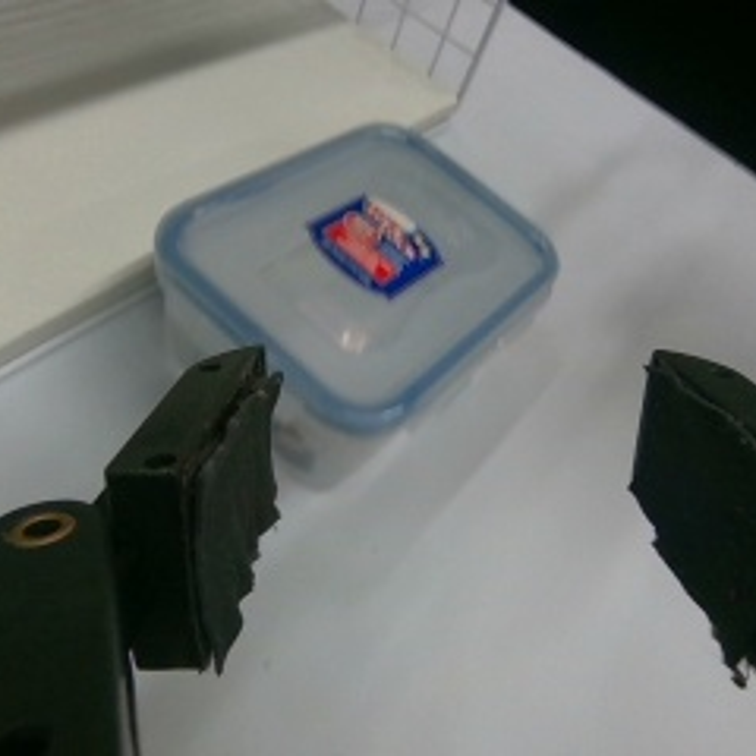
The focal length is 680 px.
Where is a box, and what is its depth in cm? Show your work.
Position in the image: (354, 259)
Edges: (248, 178), (452, 392)
Span in pixels = √((452 − 248)² + (392 − 178)²) = 296 px
Real span ≈ 9.3 cm
Depth = focal length × real span / span in pixels = 680 × 9.3 / 296 = 21.4 cm
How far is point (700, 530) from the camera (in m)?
0.087
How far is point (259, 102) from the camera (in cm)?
30.1
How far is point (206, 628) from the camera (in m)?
0.077
